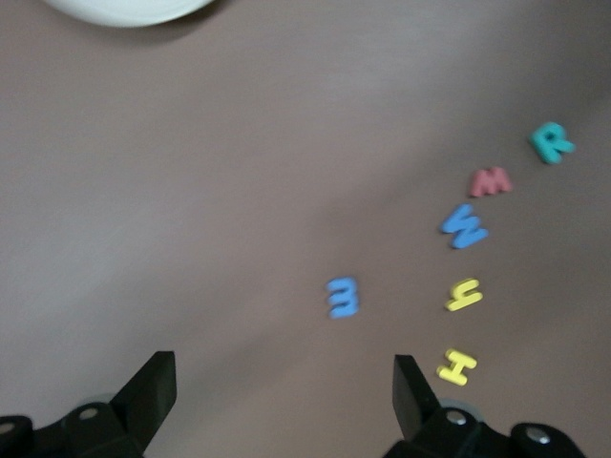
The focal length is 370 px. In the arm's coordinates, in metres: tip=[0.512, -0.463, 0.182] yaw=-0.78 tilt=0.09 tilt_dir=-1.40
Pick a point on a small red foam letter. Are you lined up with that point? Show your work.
Small red foam letter: pixel (491, 181)
Spot straight below the gripper: (283, 271)
Error right in the picture ≈ 0.197 m
Error up in the picture ≈ 0.081 m
Picture right, in the arm's axes = (cos(yaw), sin(yaw)) = (cos(-0.78), sin(-0.78)) = (0.711, -0.703)
Picture up, in the arm's axes = (-sin(yaw), cos(yaw)) = (0.703, 0.711)
Move = error right × picture right + error up × picture up = 0.197 × (0.711, -0.703) + 0.081 × (0.703, 0.711) = (0.197, -0.081) m
Goal = tip + move = (0.512, -0.463) + (0.197, -0.081) = (0.709, -0.544) m
Length of the move = √(0.197² + (-0.081)²) = 0.213 m
Lined up (within 0.02 m)? 0.213 ≥ 0.02, so no
